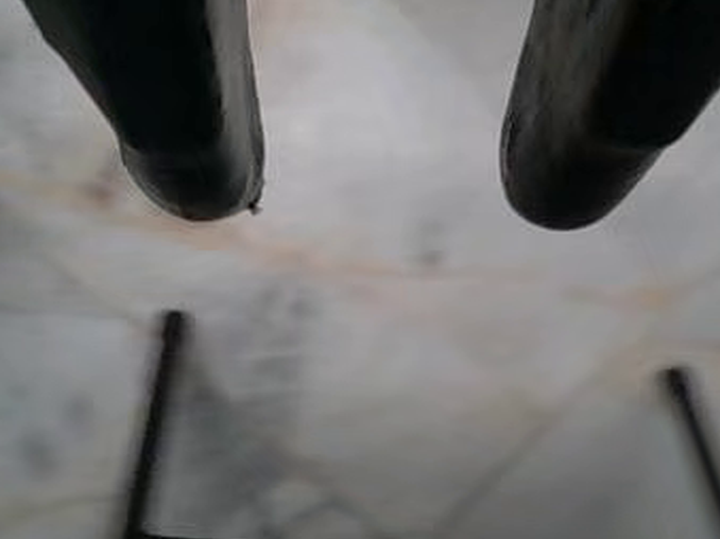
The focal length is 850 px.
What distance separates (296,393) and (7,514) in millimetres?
293

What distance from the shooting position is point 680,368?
701mm

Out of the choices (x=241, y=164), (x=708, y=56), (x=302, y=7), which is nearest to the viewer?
(x=708, y=56)

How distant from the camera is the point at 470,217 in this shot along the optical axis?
65.6 cm

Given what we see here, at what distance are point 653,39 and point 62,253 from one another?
62.8cm

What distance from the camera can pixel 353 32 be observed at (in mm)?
610

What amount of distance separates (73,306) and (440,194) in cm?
29.6

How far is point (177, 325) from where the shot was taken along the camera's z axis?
65.6cm

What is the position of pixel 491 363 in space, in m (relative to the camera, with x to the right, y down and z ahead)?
(0.108, 0.078, 0.695)

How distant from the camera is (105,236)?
2.096ft

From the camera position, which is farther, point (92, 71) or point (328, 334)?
point (328, 334)

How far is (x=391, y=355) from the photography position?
27.00 inches

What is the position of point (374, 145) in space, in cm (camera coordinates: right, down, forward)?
(1.1, -9.2, 63.4)

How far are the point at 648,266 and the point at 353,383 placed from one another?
25.6cm

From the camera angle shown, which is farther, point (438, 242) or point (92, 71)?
point (438, 242)

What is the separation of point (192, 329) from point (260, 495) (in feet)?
0.518

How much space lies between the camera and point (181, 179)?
8.5 cm

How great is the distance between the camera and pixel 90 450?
2.308 feet

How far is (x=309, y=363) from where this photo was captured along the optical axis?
682 mm

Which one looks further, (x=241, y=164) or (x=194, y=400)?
(x=194, y=400)

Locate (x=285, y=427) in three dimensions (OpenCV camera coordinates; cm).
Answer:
(-6.1, 13.0, 69.7)

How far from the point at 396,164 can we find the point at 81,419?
32.8 cm

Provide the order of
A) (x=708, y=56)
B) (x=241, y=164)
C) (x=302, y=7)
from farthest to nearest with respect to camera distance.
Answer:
(x=302, y=7) → (x=241, y=164) → (x=708, y=56)
